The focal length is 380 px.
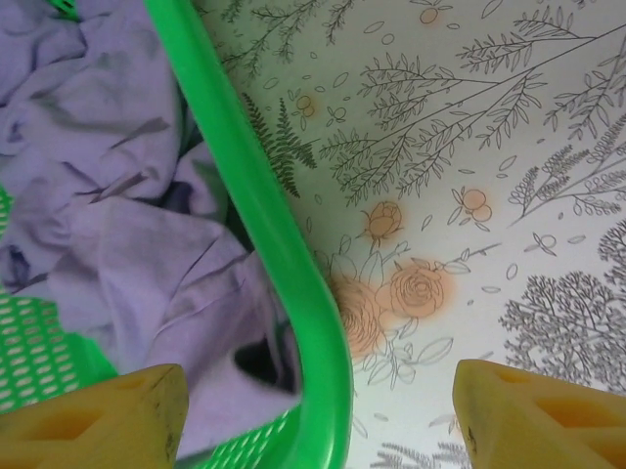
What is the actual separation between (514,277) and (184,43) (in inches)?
6.60

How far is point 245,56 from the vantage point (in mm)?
239

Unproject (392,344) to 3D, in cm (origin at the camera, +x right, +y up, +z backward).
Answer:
(3.9, -5.7, -19.6)

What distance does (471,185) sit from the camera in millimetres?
183

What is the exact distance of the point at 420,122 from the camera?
19.4 cm

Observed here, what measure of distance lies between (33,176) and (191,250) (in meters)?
0.174

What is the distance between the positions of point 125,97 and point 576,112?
9.87 inches

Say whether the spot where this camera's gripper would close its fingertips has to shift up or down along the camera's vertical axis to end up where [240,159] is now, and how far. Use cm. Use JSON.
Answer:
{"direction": "up", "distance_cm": 5.9}

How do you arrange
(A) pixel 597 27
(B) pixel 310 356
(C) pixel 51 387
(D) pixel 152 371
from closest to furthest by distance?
(D) pixel 152 371
(B) pixel 310 356
(A) pixel 597 27
(C) pixel 51 387

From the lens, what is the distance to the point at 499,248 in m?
0.177

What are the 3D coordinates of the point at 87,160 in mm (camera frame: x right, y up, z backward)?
(-145, 47, -240)

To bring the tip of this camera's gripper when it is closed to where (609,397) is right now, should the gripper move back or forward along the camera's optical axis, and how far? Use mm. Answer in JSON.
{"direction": "back", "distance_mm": 23}

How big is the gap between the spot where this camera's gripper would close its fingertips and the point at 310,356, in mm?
17

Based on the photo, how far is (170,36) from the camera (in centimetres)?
13.4

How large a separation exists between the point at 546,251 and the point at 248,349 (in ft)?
0.446

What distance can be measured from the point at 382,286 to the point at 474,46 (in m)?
0.127

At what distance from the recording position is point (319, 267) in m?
0.213

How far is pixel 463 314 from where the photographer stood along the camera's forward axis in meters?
0.183

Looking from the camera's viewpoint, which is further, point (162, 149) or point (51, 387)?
point (51, 387)

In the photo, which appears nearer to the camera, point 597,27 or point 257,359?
point 257,359

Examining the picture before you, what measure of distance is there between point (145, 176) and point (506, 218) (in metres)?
0.182

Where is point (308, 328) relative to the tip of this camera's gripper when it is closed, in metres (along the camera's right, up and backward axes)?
(-0.003, 0.008, -0.017)

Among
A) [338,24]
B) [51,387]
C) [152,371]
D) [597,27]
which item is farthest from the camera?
[51,387]

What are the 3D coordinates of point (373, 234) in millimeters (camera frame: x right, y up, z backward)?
(30, 0, -202)

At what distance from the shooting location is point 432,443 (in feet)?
0.610

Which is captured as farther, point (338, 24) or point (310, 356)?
point (338, 24)

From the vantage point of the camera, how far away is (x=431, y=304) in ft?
0.619
